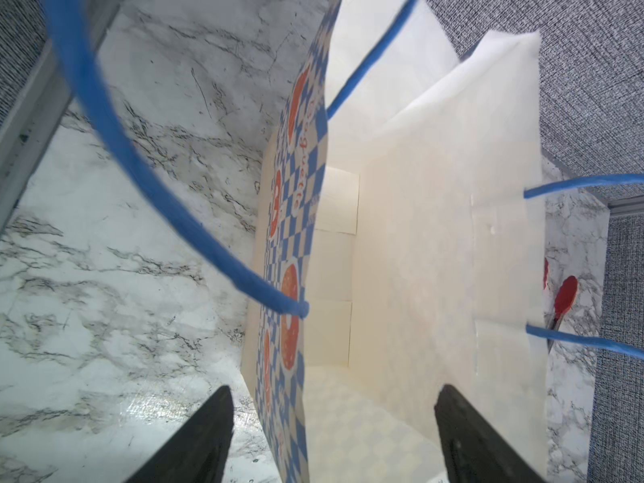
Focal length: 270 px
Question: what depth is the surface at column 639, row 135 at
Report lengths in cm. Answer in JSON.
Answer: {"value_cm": 53.5}

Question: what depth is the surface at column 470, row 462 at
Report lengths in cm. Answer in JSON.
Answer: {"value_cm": 7.0}

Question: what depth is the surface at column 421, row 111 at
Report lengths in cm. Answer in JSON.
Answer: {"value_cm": 22.8}

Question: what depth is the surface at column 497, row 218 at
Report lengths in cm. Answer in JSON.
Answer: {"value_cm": 17.9}

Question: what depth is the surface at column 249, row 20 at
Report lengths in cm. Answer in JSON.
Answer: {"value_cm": 37.4}

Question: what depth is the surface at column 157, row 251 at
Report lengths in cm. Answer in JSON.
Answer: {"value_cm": 31.3}

